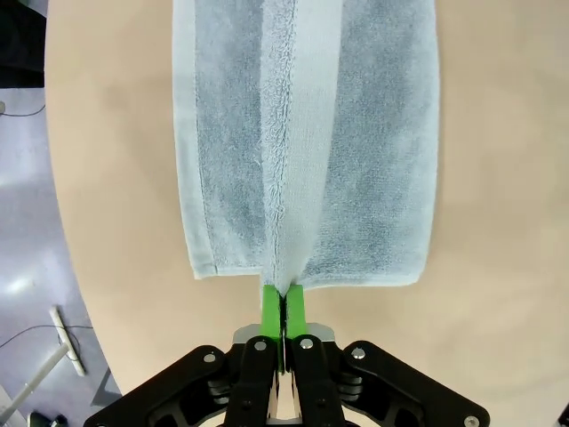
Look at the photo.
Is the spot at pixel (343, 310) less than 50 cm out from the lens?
yes
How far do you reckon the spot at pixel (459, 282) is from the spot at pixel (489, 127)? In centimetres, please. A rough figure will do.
12 cm
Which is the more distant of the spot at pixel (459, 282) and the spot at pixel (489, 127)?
the spot at pixel (459, 282)
